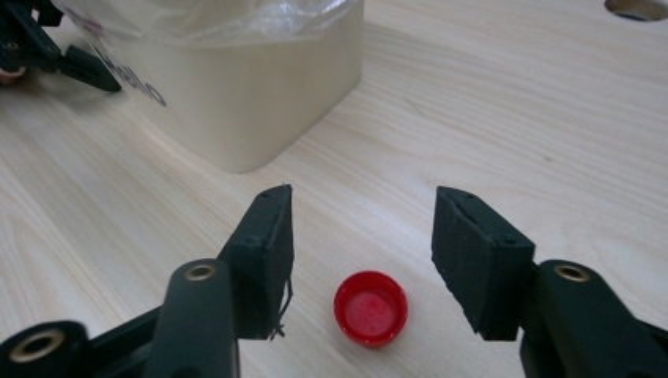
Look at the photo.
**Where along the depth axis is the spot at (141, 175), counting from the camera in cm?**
Approximately 22.6 cm.

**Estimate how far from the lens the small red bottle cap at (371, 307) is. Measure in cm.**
Approximately 15.9 cm.

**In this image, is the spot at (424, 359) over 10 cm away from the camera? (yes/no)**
Yes.

